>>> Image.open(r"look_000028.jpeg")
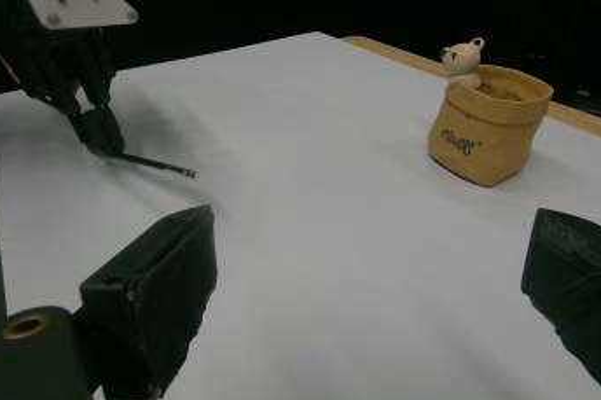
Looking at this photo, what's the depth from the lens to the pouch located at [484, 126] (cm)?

28.8 centimeters

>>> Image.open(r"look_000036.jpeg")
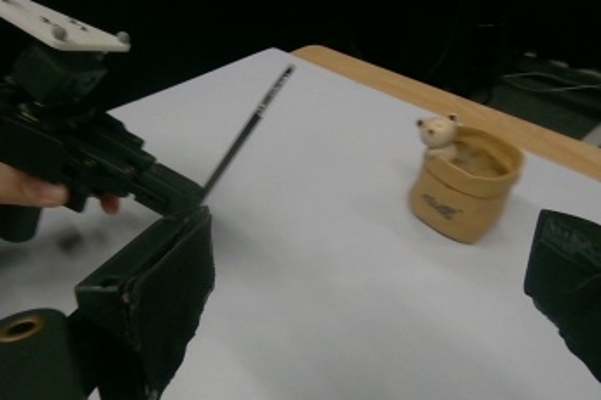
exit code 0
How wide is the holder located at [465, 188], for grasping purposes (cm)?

7.5 centimeters

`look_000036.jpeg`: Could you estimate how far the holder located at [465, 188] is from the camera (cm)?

29.5 centimeters

